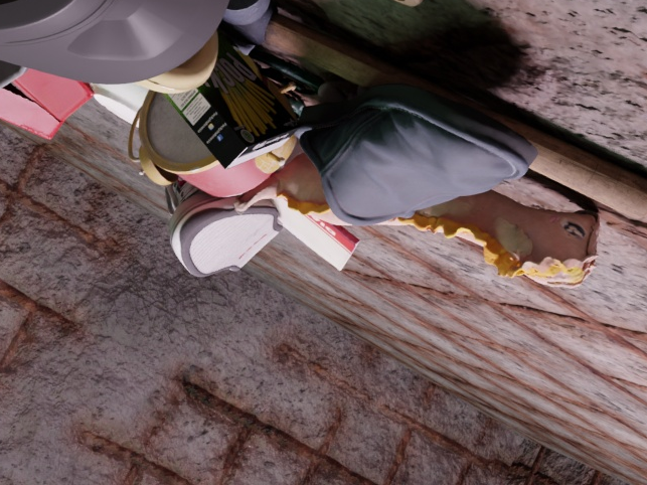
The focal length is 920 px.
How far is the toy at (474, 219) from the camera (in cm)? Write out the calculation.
Edge pixels: (246, 195), (592, 269)
True size ≈ 28.5 cm
Size in the image = √((592 − 246)² + (269 − 195)²) = 354 px
Distance = focal length × true size / size in the image = 920 × 28.5 / 354 = 74.1 cm
